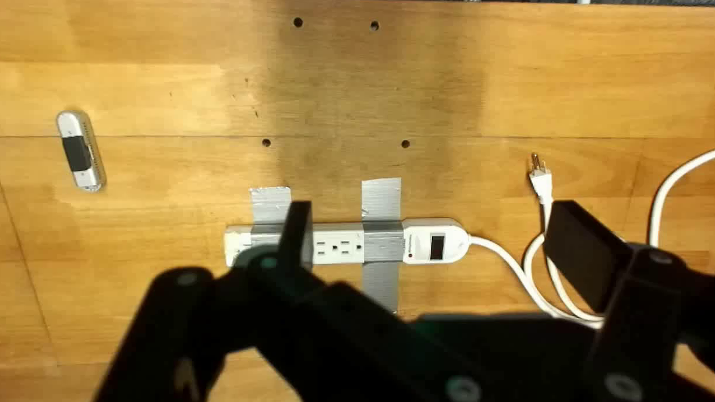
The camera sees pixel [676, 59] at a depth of 48.9 centimetres.
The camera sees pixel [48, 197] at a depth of 50.5 centimetres.
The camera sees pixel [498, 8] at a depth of 46.4 centimetres.
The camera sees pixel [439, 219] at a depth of 53.0 centimetres.
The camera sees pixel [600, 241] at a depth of 12.9 centimetres.
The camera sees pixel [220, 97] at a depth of 48.0 centimetres.
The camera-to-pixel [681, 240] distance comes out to 56.2 centimetres.
